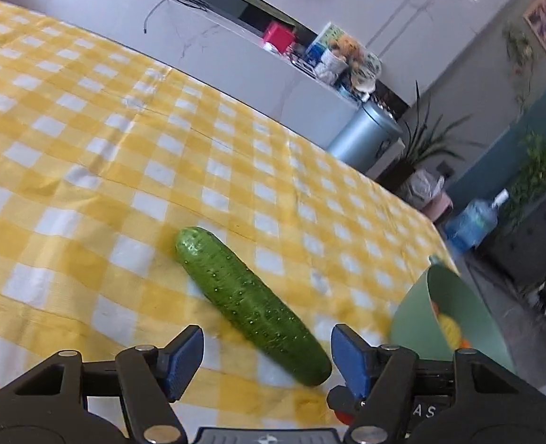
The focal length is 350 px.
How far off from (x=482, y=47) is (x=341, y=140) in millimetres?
1195

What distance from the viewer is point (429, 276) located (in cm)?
36.9

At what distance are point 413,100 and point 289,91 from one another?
0.861m

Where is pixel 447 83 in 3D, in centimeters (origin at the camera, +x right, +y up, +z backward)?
(109.5, 88.9, -191.9)

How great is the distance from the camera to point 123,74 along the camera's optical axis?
41.3 cm

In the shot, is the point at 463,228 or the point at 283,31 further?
the point at 463,228

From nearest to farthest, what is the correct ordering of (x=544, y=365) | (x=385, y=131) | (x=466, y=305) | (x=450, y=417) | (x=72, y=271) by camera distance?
(x=450, y=417) < (x=72, y=271) < (x=466, y=305) < (x=385, y=131) < (x=544, y=365)

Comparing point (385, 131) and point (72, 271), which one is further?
point (385, 131)

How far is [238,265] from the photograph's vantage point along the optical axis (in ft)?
0.831

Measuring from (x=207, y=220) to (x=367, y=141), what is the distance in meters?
1.470

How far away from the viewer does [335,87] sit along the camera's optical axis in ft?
6.041

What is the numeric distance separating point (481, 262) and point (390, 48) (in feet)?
6.185

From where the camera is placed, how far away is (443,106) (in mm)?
2021

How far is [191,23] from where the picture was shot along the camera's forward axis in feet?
4.618

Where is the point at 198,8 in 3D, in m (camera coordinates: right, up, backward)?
(-0.348, 1.032, -1.445)

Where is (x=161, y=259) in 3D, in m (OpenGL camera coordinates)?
(-0.084, -0.028, -0.255)

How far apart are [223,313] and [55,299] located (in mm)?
120

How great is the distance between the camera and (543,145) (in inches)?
81.36

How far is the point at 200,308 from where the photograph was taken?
0.813ft

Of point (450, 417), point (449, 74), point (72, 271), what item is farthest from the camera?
point (449, 74)

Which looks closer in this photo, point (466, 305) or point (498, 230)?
point (466, 305)

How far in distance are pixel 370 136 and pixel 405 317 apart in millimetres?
1430

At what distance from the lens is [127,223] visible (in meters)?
0.256
